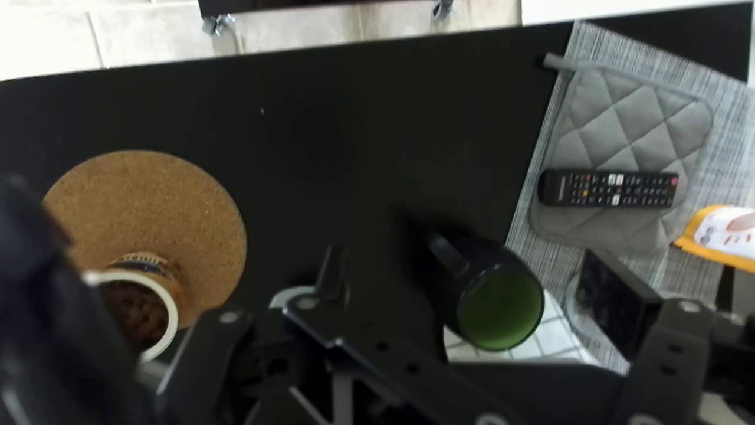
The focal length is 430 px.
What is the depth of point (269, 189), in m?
0.427
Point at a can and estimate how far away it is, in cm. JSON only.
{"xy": [145, 312], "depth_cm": 39.2}
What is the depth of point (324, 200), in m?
0.442
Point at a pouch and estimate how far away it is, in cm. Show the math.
Location: (729, 235)
Endpoints: (713, 261), (729, 205)
Size in pixels = sqrt((729 - 713)^2 + (261 - 205)^2) = 58 px
Real size: about 7.1 cm
Distance from the camera = focal length * real size / size in pixels = 430 * 7.1 / 58 = 52.6 cm
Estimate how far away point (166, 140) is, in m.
0.396
